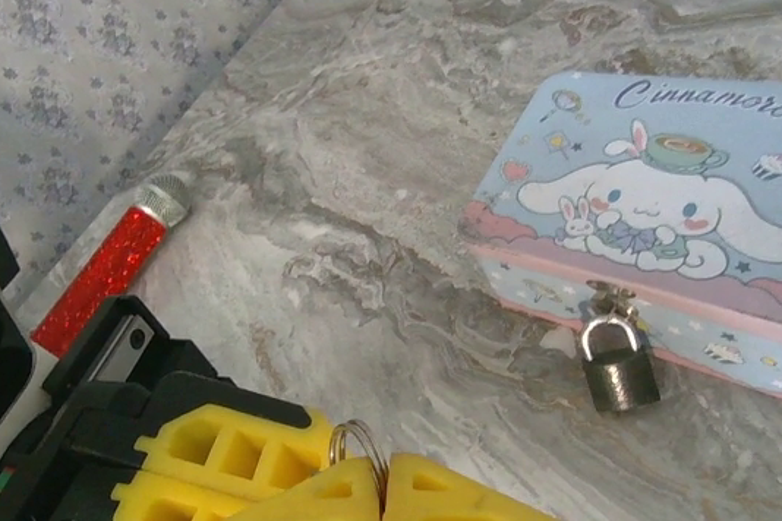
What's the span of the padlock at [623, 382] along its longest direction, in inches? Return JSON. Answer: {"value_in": 2.0}
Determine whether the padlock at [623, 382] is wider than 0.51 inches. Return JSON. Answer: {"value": true}
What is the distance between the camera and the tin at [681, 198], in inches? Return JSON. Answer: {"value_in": 10.3}
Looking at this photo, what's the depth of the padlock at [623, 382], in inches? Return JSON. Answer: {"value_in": 11.1}
